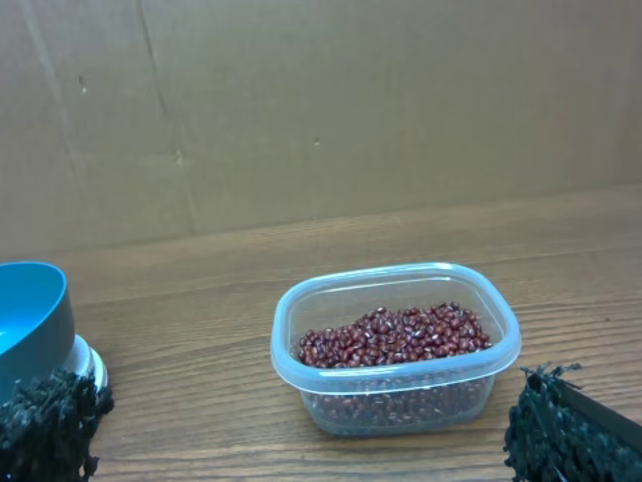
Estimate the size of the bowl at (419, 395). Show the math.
Real span ≈ 15.0 cm
Opposite edges: (273, 363), (519, 336)
Span in pixels = sqrt((519 - 273)^2 + (363 - 336)^2) = 247 px
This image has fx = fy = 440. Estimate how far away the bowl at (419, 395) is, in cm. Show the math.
Depth = focal length * real span / span in pixels = 440 * 15.0 / 247 = 26.7 cm
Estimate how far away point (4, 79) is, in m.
0.55
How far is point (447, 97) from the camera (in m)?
0.57
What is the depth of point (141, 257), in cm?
59.6
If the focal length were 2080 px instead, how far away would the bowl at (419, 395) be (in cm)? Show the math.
Depth = focal length * real span / span in pixels = 2080 * 15.0 / 247 = 126.3 cm
